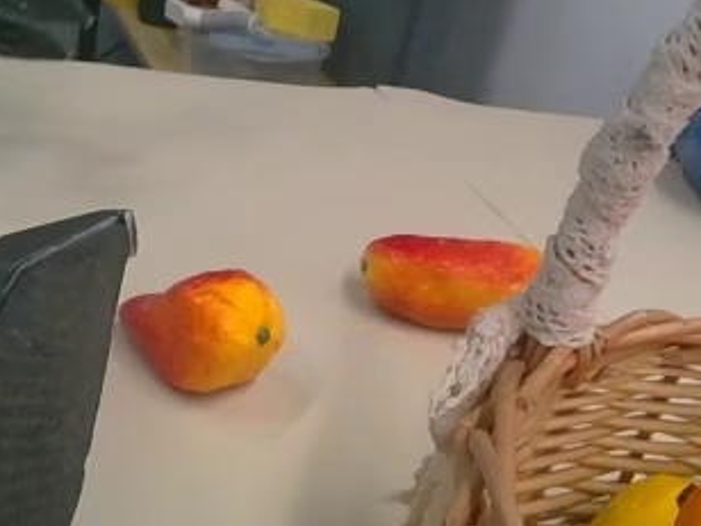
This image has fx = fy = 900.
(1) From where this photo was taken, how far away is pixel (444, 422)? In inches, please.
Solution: 8.6
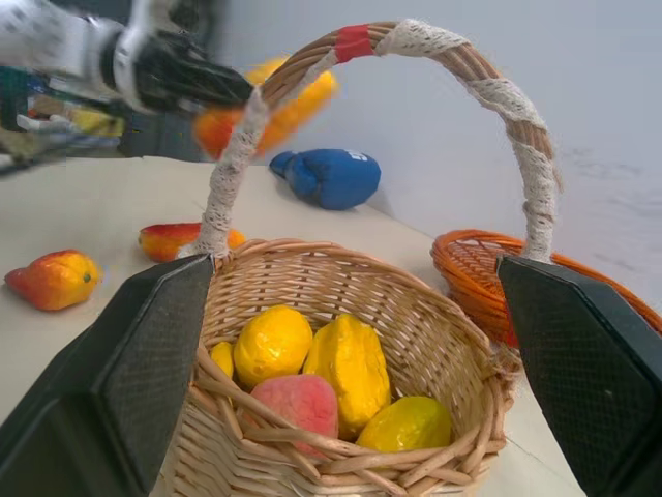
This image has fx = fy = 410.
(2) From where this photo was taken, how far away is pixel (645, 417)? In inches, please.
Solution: 2.2
